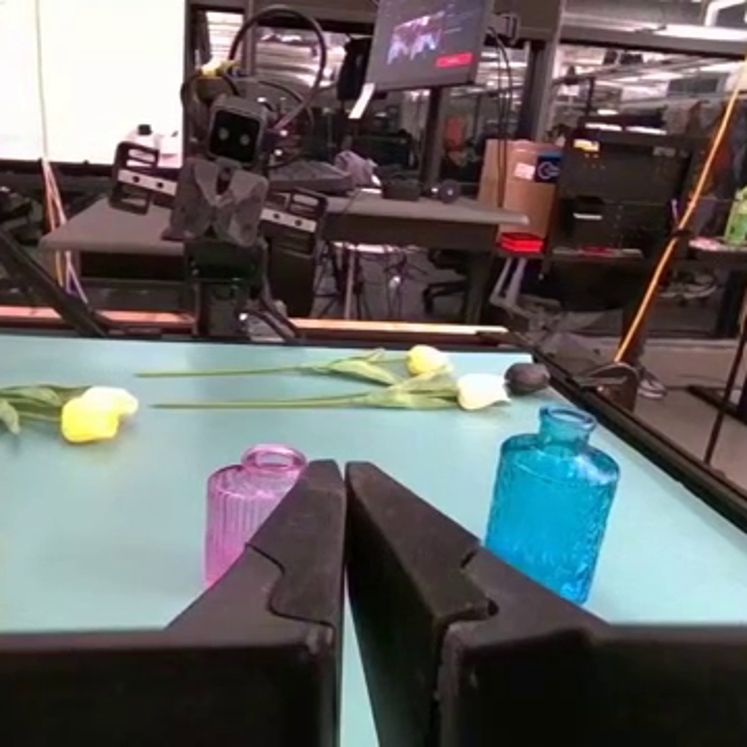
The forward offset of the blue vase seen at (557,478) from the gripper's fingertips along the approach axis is 0.22 m.
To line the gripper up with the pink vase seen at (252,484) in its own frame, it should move 0.03 m left and 0.12 m down.
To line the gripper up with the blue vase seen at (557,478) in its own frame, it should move 0.13 m right and 0.12 m down.
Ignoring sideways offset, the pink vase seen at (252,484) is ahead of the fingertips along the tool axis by 0.21 m.
